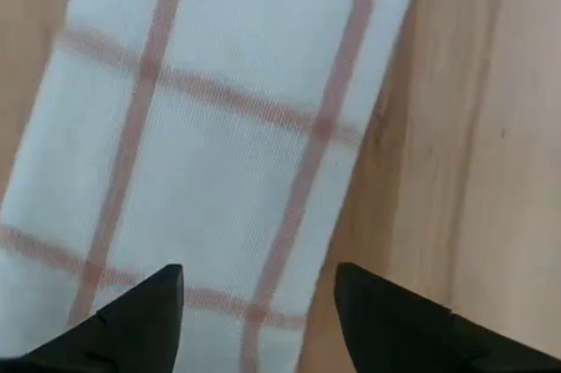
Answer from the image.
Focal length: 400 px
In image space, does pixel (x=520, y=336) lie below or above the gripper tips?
Below

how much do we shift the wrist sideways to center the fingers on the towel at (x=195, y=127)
2.2 cm left

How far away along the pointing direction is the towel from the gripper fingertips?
About 4.7 cm

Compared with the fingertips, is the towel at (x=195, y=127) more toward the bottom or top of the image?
Top

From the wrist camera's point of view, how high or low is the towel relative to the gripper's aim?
3.7 cm up

